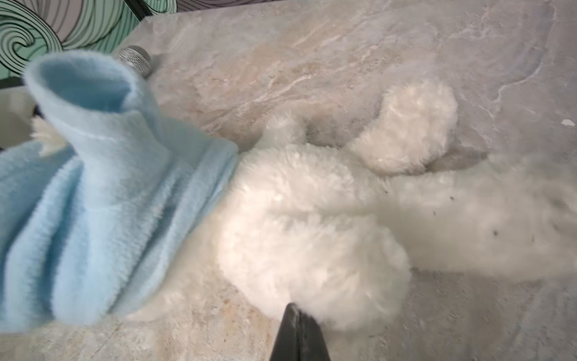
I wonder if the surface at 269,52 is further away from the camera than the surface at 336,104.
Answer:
Yes
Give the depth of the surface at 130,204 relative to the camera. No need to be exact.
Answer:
11 cm
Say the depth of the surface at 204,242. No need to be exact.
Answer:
14 cm
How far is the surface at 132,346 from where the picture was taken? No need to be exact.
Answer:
22 cm
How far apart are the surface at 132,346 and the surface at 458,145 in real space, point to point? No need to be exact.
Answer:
35 cm
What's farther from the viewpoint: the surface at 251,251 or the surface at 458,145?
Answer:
The surface at 458,145
